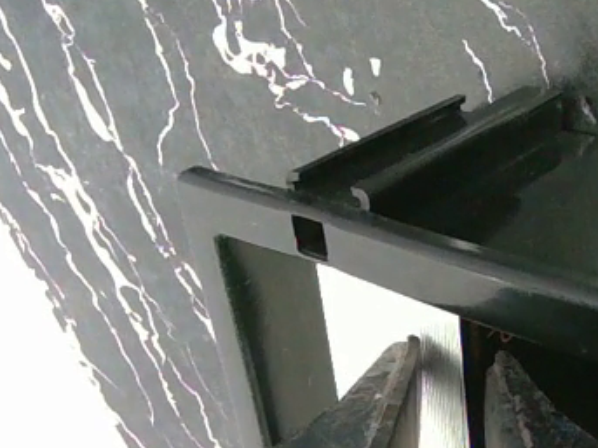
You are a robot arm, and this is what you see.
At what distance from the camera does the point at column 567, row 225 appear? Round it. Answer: 12 centimeters
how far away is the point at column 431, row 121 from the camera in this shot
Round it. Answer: 16 centimeters
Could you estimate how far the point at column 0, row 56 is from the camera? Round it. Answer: 36 centimeters
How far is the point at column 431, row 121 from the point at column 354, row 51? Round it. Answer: 6 centimeters
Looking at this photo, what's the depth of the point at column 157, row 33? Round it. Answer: 27 centimeters
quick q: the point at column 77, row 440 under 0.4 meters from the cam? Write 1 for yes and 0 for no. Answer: 0
